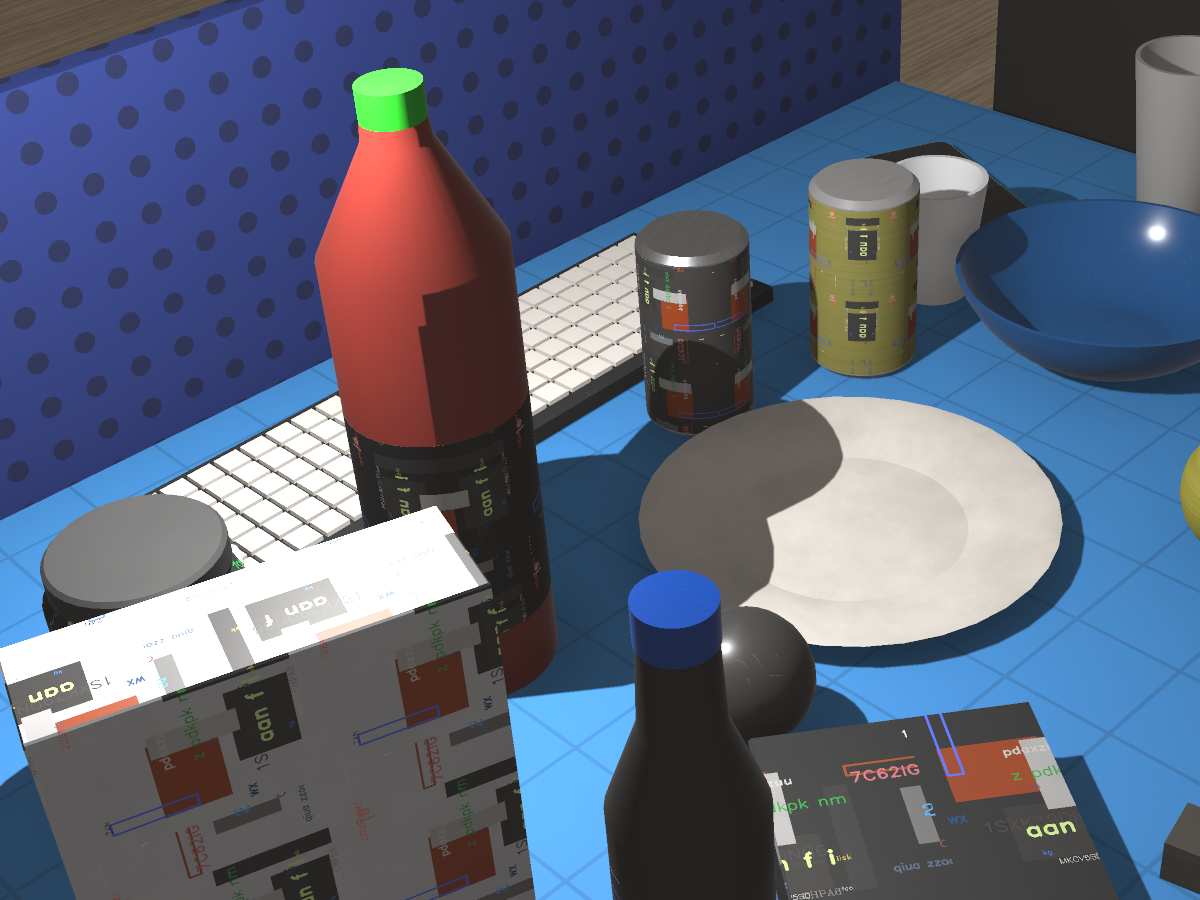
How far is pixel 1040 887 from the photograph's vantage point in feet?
2.356

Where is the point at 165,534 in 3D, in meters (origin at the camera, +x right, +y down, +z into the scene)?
(-0.190, 0.037, 0.774)

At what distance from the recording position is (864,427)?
40.86 inches

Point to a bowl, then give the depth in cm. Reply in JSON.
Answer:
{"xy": [1090, 286], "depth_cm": 115.5}

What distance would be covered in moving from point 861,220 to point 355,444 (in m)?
0.369

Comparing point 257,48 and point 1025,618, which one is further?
point 257,48

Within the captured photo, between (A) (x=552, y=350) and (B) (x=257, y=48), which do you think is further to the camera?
(A) (x=552, y=350)

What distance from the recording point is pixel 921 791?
76.7cm

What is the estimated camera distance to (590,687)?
2.904 ft

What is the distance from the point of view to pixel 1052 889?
717 millimetres

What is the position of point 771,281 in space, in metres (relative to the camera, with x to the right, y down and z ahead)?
(0.118, -0.116, 1.213)

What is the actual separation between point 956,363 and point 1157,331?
129 millimetres

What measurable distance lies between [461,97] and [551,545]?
13.72 inches

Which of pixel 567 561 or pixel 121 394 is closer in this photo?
pixel 567 561

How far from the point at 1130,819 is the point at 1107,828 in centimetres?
1.2

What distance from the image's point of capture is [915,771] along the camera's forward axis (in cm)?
77.7

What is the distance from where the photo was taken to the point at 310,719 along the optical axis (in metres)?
0.644

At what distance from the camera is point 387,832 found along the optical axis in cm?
68.9
